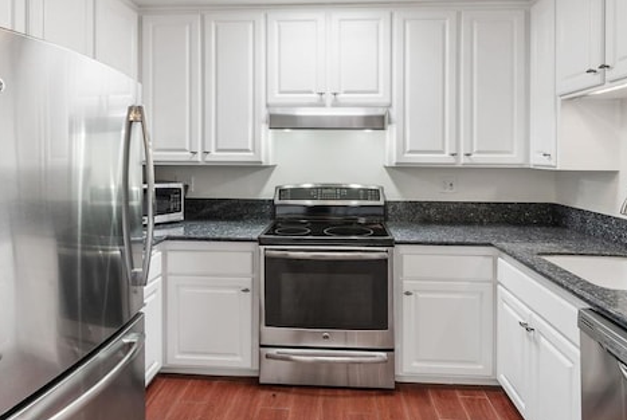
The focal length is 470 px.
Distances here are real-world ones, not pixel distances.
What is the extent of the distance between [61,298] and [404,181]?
2.41 meters

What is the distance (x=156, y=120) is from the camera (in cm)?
317

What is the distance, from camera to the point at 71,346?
1412 mm

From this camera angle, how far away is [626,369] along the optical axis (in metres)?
1.20

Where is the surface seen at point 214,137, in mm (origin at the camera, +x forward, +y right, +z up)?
(3131, -638, 471)

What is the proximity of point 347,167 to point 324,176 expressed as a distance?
177 millimetres

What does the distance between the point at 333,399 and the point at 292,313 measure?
1.73 feet

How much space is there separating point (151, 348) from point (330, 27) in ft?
7.23

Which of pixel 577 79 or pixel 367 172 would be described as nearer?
pixel 577 79

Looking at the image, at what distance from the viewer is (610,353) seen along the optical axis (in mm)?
1278

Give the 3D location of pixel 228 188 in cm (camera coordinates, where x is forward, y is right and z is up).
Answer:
(347, -60, 15)

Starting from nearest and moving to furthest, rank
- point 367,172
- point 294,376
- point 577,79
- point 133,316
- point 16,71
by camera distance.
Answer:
point 16,71, point 133,316, point 577,79, point 294,376, point 367,172

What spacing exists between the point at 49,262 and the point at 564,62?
247 centimetres

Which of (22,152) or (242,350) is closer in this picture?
(22,152)

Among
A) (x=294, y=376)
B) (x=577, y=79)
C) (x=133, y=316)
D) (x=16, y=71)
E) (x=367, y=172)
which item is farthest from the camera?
(x=367, y=172)

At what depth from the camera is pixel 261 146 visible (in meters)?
3.10

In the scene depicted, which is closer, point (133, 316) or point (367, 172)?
point (133, 316)

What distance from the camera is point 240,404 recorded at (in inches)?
100

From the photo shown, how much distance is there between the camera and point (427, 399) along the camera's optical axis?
2521 millimetres

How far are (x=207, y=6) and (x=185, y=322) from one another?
6.56ft

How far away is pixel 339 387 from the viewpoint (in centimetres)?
268

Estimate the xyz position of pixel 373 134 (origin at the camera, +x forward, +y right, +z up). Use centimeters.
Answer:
(330, 44, 53)

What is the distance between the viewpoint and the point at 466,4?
288cm
